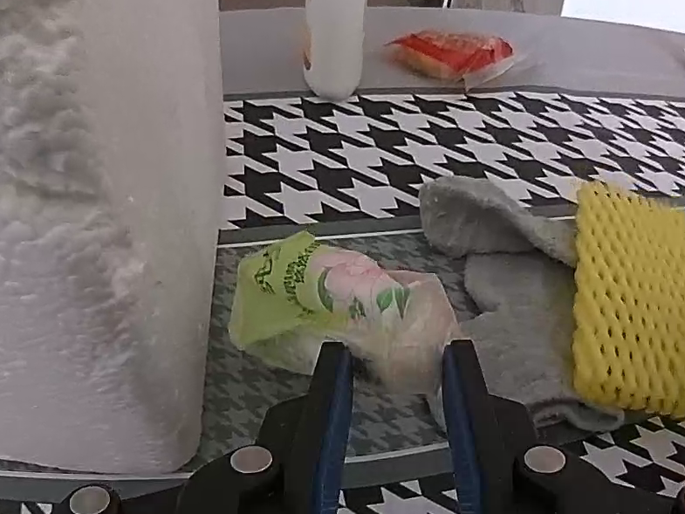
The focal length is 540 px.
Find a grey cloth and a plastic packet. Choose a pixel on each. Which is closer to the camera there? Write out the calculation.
Grey cloth: at (519, 279), depth: about 22.0 cm
Plastic packet: at (470, 58), depth: about 34.9 cm
Depths: 22.0 < 34.9
Closer to the camera: grey cloth
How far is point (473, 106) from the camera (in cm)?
34.0
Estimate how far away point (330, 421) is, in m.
0.09
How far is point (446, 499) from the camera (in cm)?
15.5
